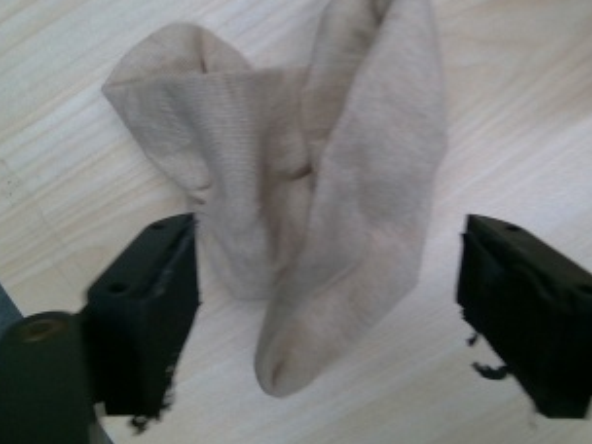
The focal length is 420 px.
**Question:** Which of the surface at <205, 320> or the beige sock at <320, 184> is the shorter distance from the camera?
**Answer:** Pretty sure it's the beige sock at <320, 184>.

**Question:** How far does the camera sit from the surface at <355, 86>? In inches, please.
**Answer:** Approximately 6.0 inches.

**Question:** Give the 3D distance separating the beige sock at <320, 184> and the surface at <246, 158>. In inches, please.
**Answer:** About 1.2 inches.

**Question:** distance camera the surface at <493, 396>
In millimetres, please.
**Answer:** It's 189 millimetres away.

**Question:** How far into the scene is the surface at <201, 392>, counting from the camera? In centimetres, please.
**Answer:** Depth: 19.3 centimetres.

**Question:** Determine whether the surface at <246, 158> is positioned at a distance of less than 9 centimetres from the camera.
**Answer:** no

